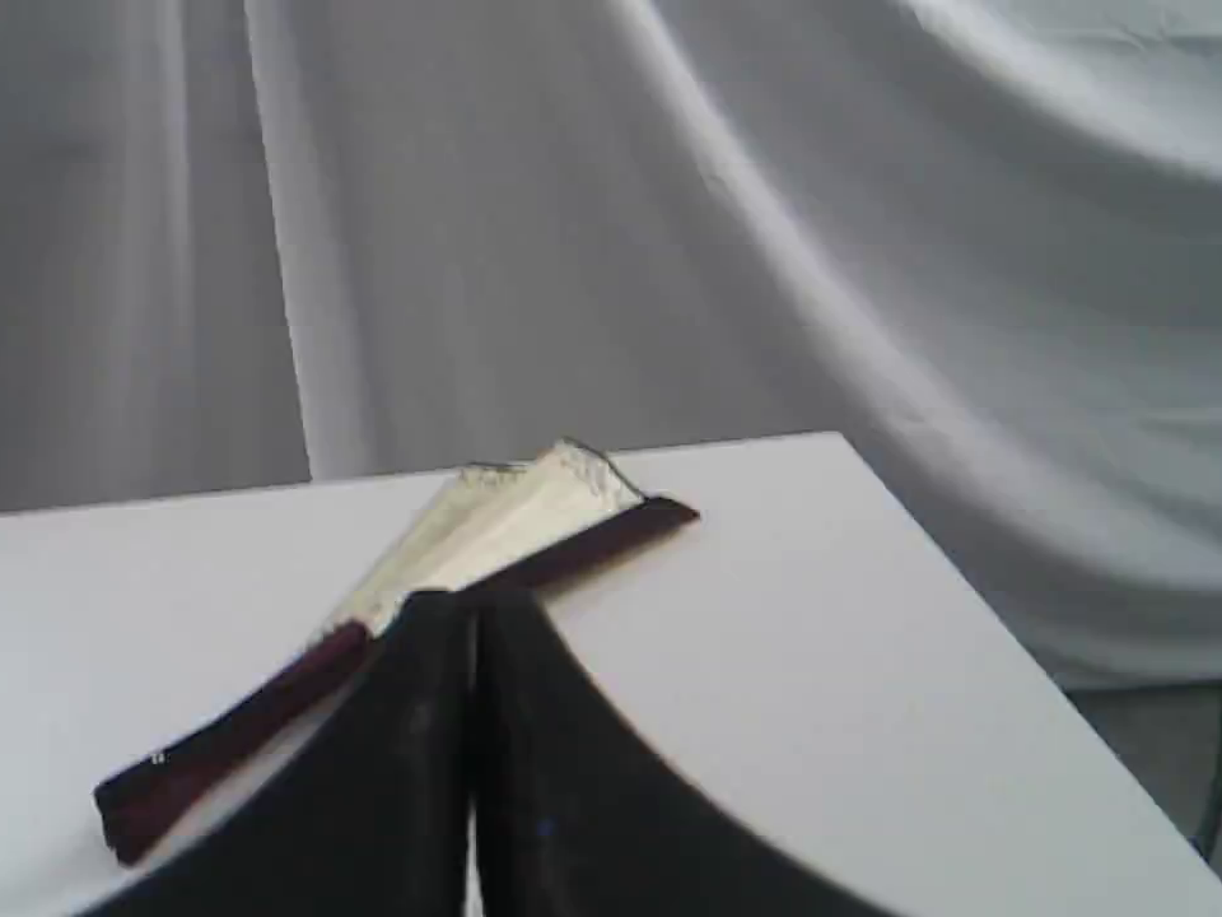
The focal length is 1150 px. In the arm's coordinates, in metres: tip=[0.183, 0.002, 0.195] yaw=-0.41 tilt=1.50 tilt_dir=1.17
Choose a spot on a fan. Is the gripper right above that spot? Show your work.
Fan: at (457, 561)
Going straight down, the gripper lands: below the picture
Error right in the picture: about -0.021 m
Error up in the picture: about 0.384 m
Picture right, in the arm's axes = (cos(yaw), sin(yaw)) = (cos(-0.41), sin(-0.41)) = (0.917, -0.399)
Picture up, in the arm's axes = (-sin(yaw), cos(yaw)) = (0.399, 0.917)
Move = error right * picture right + error up * picture up = -0.021 * (0.917, -0.399) + 0.384 * (0.399, 0.917) = (0.134, 0.361) m
Target = tip + move = (0.183, 0.002) + (0.134, 0.361) = (0.317, 0.363) m
Length of the move = sqrt(0.134^2 + 0.361^2) = 0.385 m
Lined up (within 0.02 m)? 0.385 >= 0.02, so no
